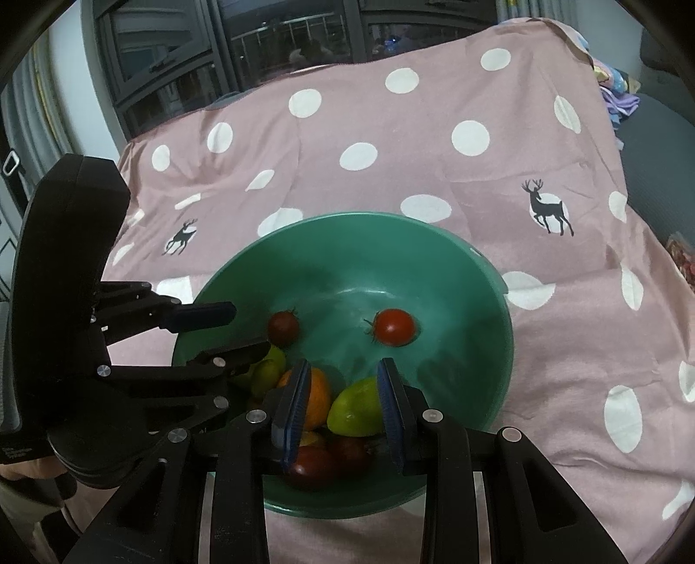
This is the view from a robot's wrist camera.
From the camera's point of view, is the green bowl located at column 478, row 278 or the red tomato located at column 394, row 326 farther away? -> The red tomato.
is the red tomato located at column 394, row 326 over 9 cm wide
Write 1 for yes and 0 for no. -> 0
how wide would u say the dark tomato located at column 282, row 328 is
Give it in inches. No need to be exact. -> 1 in.
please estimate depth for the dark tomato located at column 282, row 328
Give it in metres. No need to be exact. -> 0.22 m.
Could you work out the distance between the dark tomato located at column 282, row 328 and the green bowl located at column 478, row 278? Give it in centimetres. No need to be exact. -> 16 cm.
